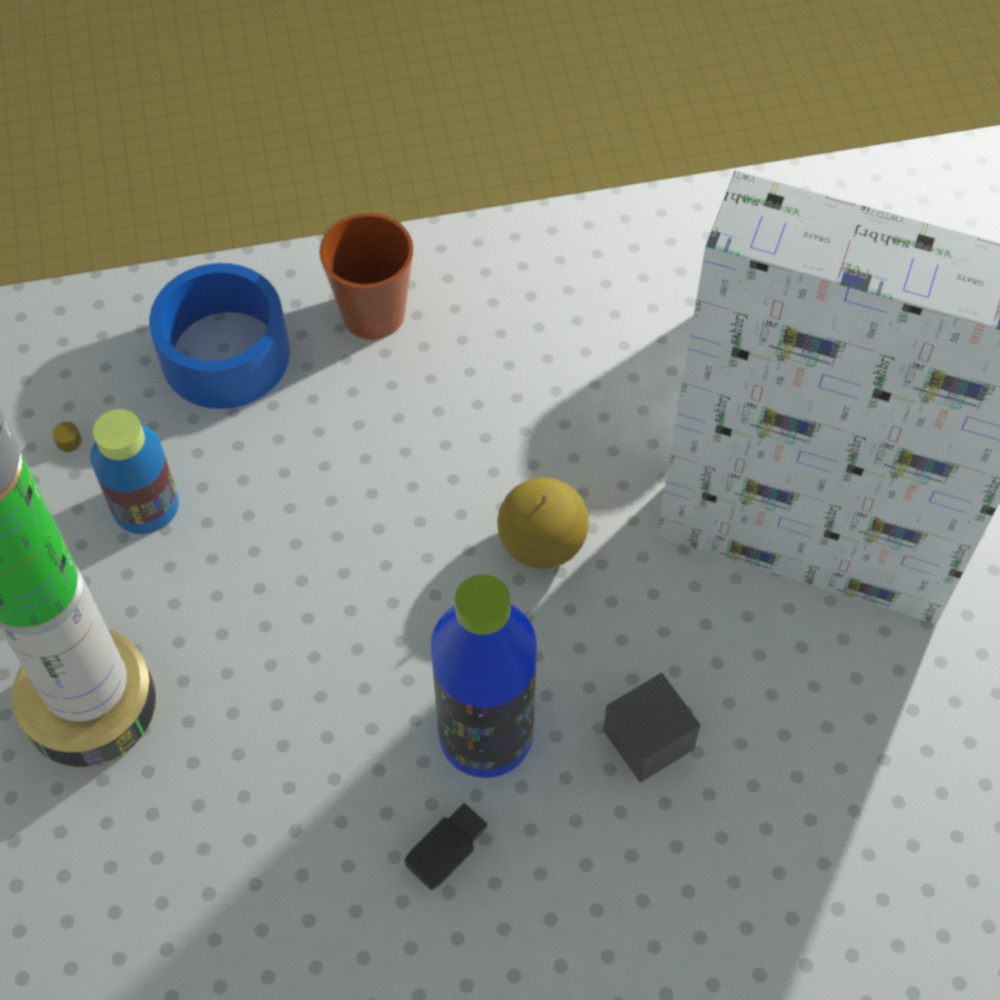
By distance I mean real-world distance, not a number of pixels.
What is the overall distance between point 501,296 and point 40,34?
5.370 ft

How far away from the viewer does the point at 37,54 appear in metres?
2.57

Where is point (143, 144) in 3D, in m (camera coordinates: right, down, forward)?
(-0.529, -0.527, 2.482)

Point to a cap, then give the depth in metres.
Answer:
(66, 436), 1.162 metres

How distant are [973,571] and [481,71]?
1632 millimetres

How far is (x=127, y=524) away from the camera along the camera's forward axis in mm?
1127

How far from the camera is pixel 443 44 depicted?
8.470 ft

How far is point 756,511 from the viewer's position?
3.486 feet

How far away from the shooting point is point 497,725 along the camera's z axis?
97.7 cm

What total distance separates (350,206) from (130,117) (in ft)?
1.24

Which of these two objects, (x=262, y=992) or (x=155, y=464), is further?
(x=155, y=464)

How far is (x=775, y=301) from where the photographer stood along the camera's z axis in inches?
34.65

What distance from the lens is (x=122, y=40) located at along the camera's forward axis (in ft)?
8.49

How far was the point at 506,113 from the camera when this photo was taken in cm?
251.1

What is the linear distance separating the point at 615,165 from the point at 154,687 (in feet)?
5.14

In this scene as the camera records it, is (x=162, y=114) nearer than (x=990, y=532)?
No

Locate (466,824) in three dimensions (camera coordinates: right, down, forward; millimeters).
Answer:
(-20, 198, 1019)

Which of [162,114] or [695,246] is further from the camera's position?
[162,114]

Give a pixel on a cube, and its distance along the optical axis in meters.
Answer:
[651, 727], 1.022 meters
